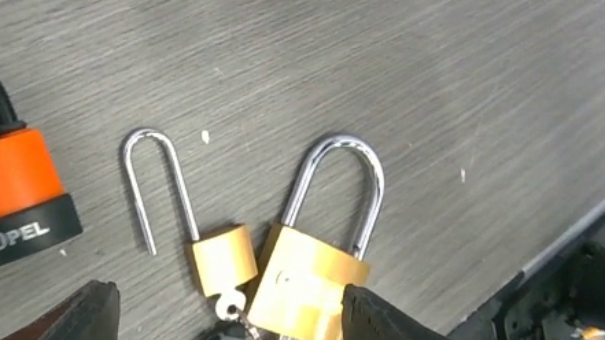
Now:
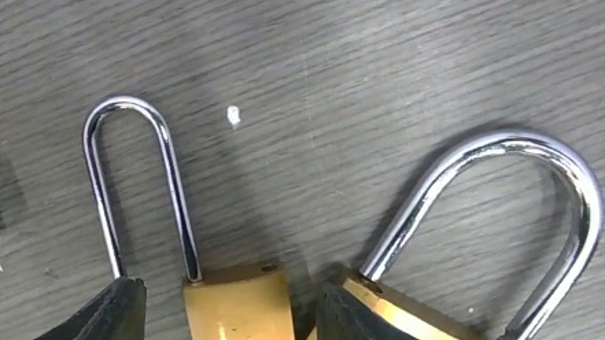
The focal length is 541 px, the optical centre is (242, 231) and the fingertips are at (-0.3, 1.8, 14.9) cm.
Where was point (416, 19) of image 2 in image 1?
[288, 80]
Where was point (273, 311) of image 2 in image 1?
[242, 252]
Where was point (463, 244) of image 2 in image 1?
[325, 202]
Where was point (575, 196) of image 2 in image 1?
[371, 169]
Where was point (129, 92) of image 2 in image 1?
[147, 125]
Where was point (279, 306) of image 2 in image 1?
[245, 247]
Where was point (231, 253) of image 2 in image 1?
[210, 222]
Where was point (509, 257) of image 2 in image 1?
[347, 207]
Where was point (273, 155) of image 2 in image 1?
[228, 158]
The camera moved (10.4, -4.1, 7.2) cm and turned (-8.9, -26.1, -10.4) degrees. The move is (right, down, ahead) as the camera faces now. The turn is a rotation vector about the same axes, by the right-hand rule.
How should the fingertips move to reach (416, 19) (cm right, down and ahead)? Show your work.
Match in image 1: (288, 80)
Lens distortion: small
Without the rotation = (288, 80) rotated by (8.9, 26.1, 10.4) degrees = (624, -14)
Disparity in x = 624 - 416 = 208 px
Pixels from centre = 624 - 242 = 382 px
Depth = (focal length · move right - pixels from centre · move ahead) / disparity = (541 · 10.4 - 382 · 7.2) / 208 = (5626.4 - 2750.4) / 208 = 2876 / 208 = 13.8 cm
Right of the camera = (x - centre x) · depth / focal length = (416 - 242) · 13.8 / 541 = 4.4 cm
Down from the camera = (y - centre y) · depth / focal length = (19 - 231) · 13.8 / 541 = -5.4 cm
From the fingertips = (right, down, depth) - fingertips = (4.4, -5.4, 13.8) - (-0.3, 1.8, 14.9) = (4.7, -7.2, -1.1) cm
Would closing now pinch that exact spot? no
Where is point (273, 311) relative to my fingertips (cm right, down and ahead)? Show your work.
Match in image 1: (242, 252)
Lens distortion: small
Without the rotation = (242, 252) rotated by (8.9, 26.1, 10.4) degrees = (511, 188)
Disparity in x = 511 - 273 = 238 px
Pixels from centre = 511 - 242 = 269 px
Depth = (focal length · move right - pixels from centre · move ahead) / disparity = (541 · 10.4 - 269 · 7.2) / 238 = (5626.4 - 1936.8) / 238 = 3689.6 / 238 = 15.5 cm
Right of the camera = (x - centre x) · depth / focal length = (273 - 242) · 15.5 / 541 = 0.9 cm
Down from the camera = (y - centre y) · depth / focal length = (311 - 231) · 15.5 / 541 = 2.3 cm
From the fingertips = (right, down, depth) - fingertips = (0.9, 2.3, 15.5) - (-0.3, 1.8, 14.9) = (1.2, 0.5, 0.6) cm
Would closing now pinch that exact spot? yes
